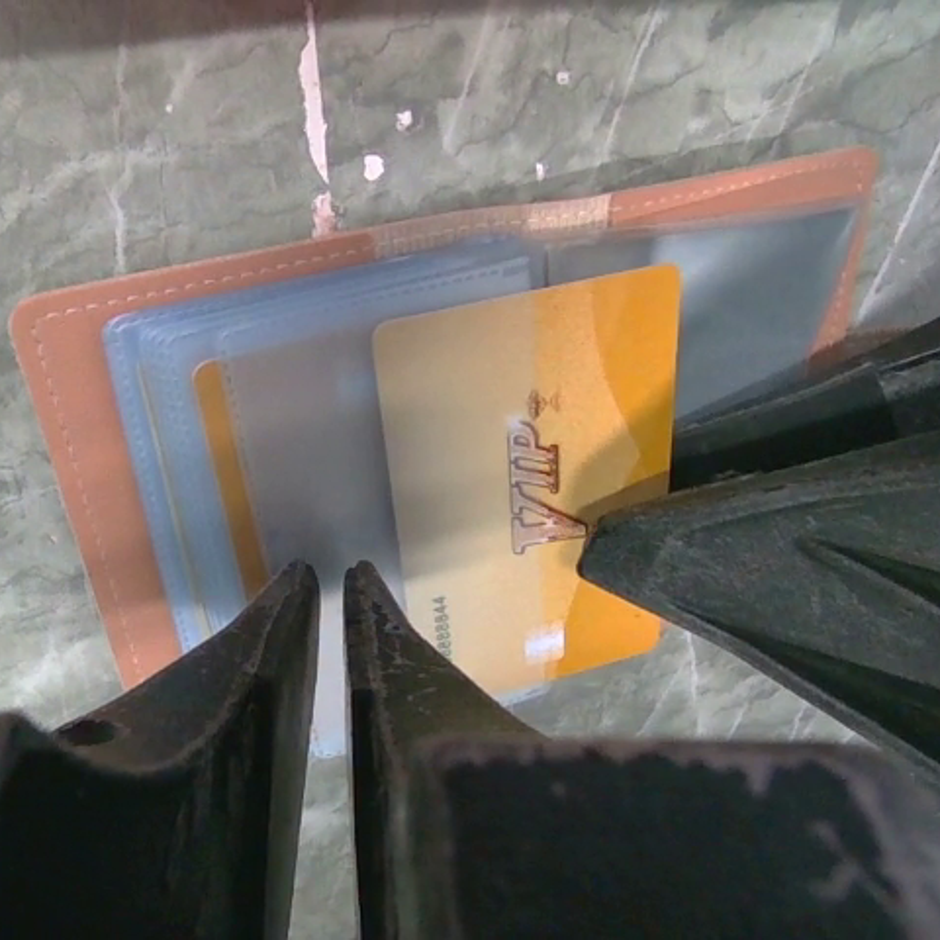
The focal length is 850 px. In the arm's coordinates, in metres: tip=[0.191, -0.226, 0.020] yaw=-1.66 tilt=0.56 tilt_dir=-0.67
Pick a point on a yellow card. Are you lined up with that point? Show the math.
Yellow card: pixel (525, 380)
Where the gripper would land: (300, 530)
Error right in the picture ≈ 0.036 m
Error up in the picture ≈ 0.032 m
Picture right, in the arm's axes = (cos(yaw), sin(yaw)) = (cos(-1.66), sin(-1.66)) = (-0.089, -0.996)
Picture up, in the arm's axes = (-sin(yaw), cos(yaw)) = (0.996, -0.089)
Move = error right × picture right + error up × picture up = 0.036 × (-0.089, -0.996) + 0.032 × (0.996, -0.089) = (0.029, -0.039) m
Target = tip + move = (0.191, -0.226) + (0.029, -0.039) = (0.220, -0.265) m
Length of the move = √(0.029² + (-0.039)²) = 0.049 m
Lined up (within 0.02 m)? 0.049 ≥ 0.02, so no
